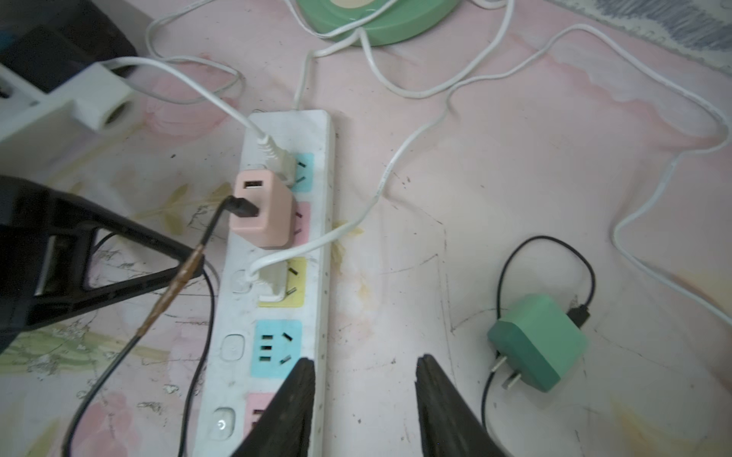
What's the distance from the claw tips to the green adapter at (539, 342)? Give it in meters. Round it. 0.13 m
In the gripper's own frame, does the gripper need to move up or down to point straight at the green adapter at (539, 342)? down
